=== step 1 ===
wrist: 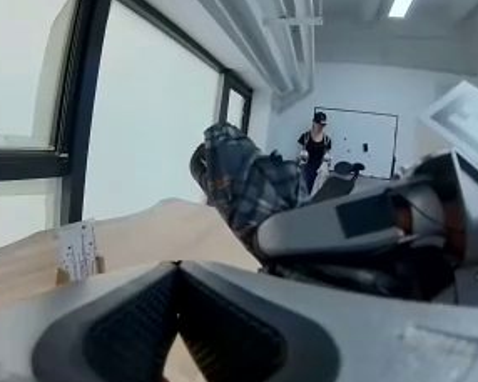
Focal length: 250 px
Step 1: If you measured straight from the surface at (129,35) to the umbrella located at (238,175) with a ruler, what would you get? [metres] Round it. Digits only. 1.3
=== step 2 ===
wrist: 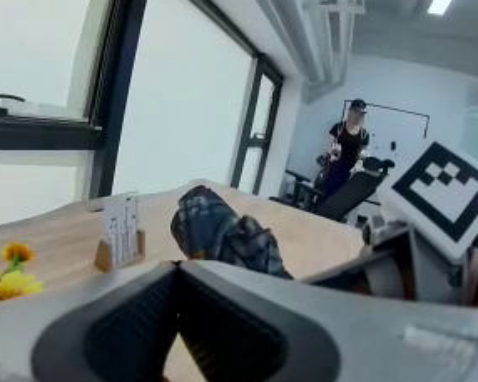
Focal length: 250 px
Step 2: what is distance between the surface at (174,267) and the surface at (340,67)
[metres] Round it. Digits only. 3.4
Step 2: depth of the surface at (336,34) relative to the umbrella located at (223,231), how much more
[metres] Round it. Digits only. 1.9
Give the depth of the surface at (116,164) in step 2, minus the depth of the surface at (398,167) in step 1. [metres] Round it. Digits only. -2.3
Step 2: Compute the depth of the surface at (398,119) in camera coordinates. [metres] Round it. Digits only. 3.2
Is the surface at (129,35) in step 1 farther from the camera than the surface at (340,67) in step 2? Nope
